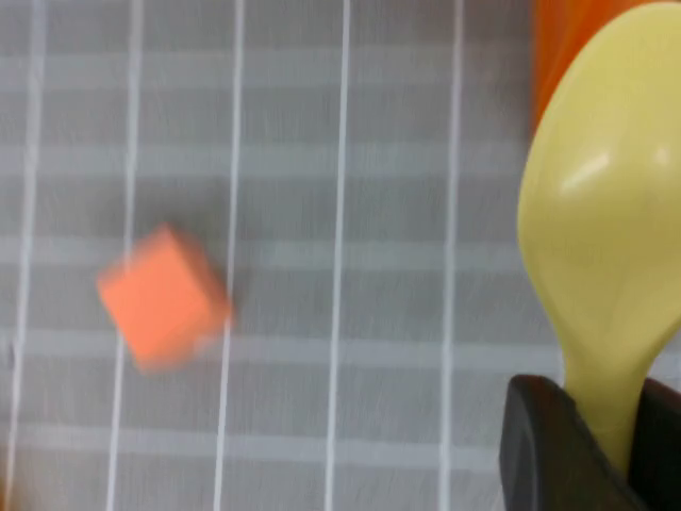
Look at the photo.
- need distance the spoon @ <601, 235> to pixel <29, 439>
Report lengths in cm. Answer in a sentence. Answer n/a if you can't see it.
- The vector from the spoon @ <601, 235> to pixel <29, 439> has a length of 27.9 cm.
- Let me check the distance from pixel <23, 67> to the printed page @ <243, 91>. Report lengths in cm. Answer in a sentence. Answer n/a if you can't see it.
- n/a
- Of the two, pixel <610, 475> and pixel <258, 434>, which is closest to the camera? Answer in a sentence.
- Comparing pixel <610, 475> with pixel <258, 434>, the nearer to the camera is pixel <610, 475>.
